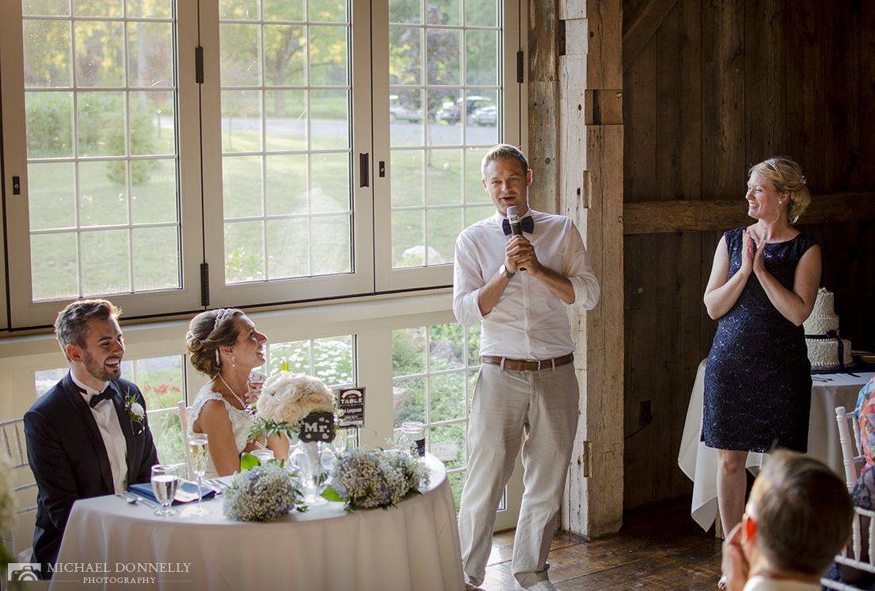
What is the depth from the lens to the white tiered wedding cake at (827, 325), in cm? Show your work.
Edge pixels: (819, 288), (832, 370)
True size parallel to the image plane ≈ 39.7 cm
Size in pixels = √((832 − 819)² + (370 − 288)²) = 83 px
Focal length ≈ 840 px
Depth = focal length × true size ÷ size in pixels = 840 × 39.7 ÷ 83 = 401.8 cm
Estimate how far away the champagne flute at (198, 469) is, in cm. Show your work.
Edge pixels: (197, 433), (201, 516)
True size parallel to the image plane ≈ 23.0 cm
Size in pixels = √((201 − 197)² + (516 − 433)²) = 83 px
Depth = focal length × true size ÷ size in pixels = 840 × 23.0 ÷ 83 = 232.8 cm
